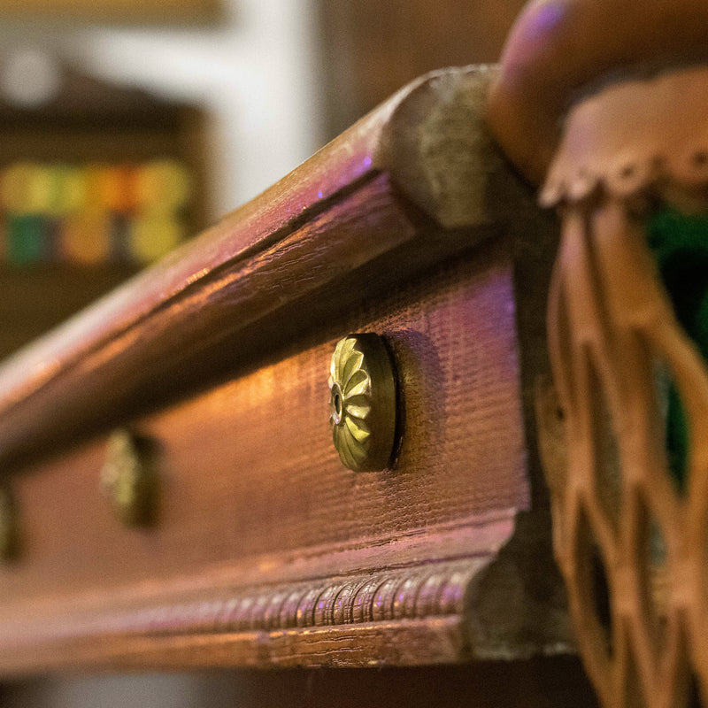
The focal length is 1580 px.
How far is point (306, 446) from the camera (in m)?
0.328
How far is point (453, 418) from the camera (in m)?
0.280
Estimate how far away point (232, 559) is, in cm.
35.9
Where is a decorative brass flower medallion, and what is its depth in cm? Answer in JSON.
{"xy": [362, 403], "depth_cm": 29.2}
